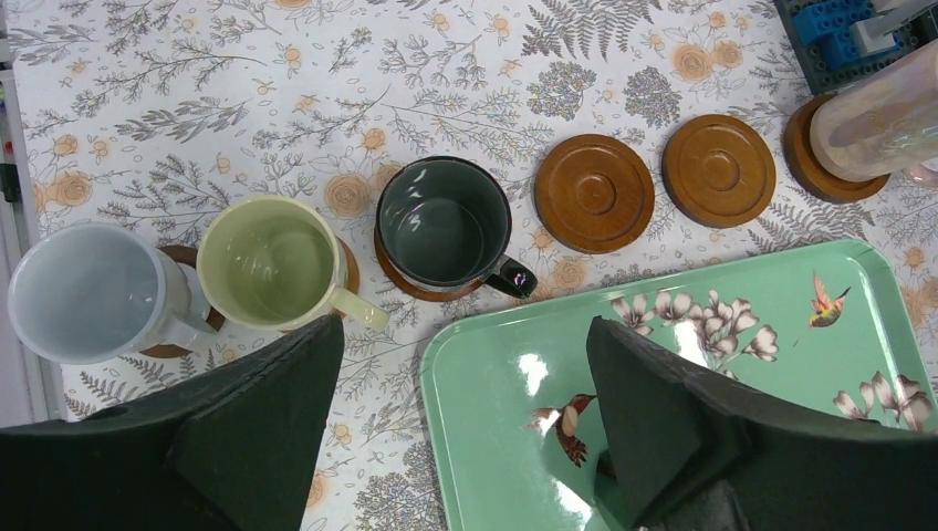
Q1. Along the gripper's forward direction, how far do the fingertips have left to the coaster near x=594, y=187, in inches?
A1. For the fingertips to be even with the coaster near x=594, y=187, the arm must advance 10.0 in.

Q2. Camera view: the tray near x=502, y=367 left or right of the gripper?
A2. For alignment with the tray near x=502, y=367, the direction of travel is right.

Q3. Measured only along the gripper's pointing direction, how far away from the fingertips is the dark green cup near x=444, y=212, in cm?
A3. In the pointing direction, the distance still to close between the jaws and the dark green cup near x=444, y=212 is 21.4 cm.

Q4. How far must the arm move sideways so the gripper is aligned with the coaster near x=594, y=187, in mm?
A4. To line the gripper up with the coaster near x=594, y=187, it needs to move 113 mm to the right.

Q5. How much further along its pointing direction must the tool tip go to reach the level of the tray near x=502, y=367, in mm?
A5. Only counting the approach direction, the tray near x=502, y=367 is forward of the fingertip plane by 113 mm.

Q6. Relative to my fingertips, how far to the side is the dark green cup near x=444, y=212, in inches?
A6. The left-right offset of the dark green cup near x=444, y=212 with respect to the end effector is 0.8 in to the left.

